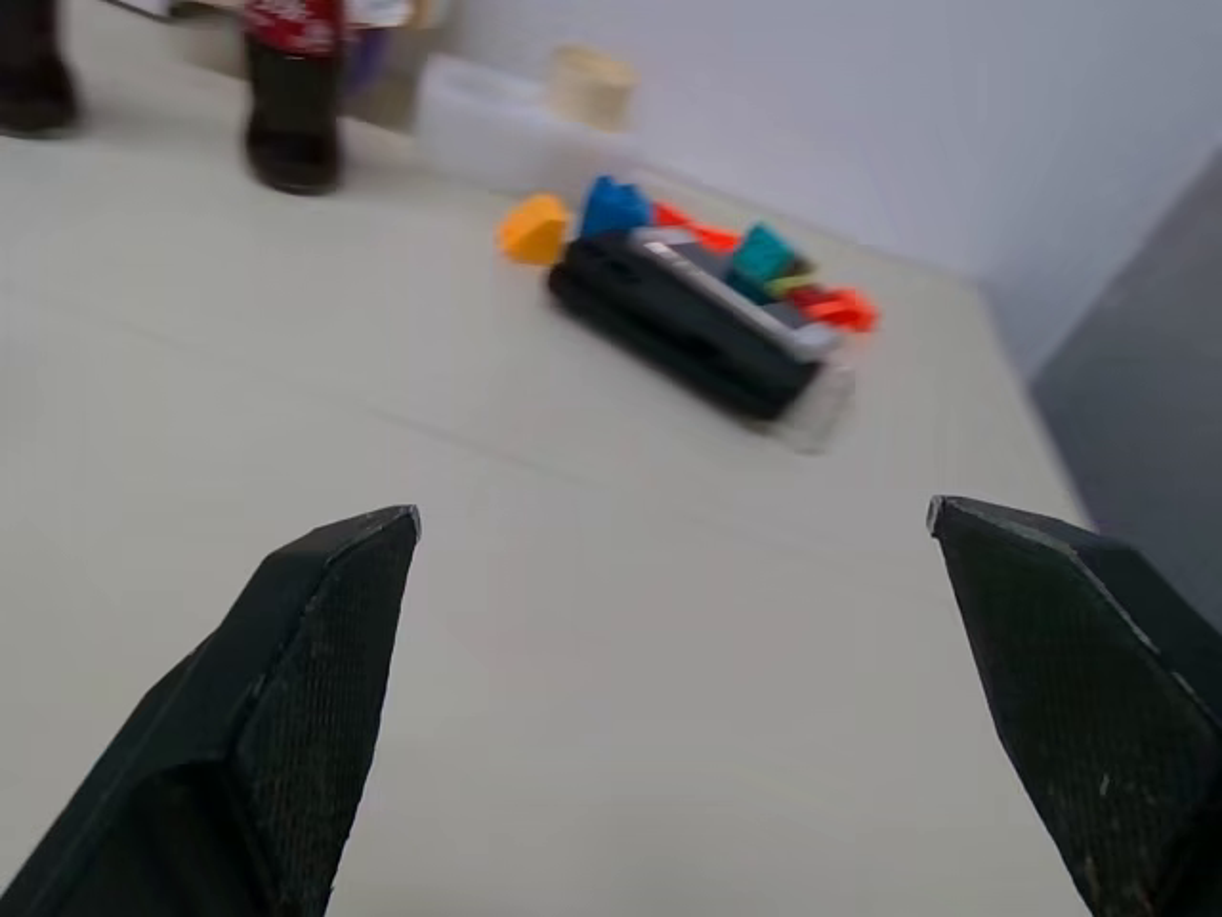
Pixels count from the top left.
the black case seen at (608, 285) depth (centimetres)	40.5
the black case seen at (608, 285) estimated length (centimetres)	14.8
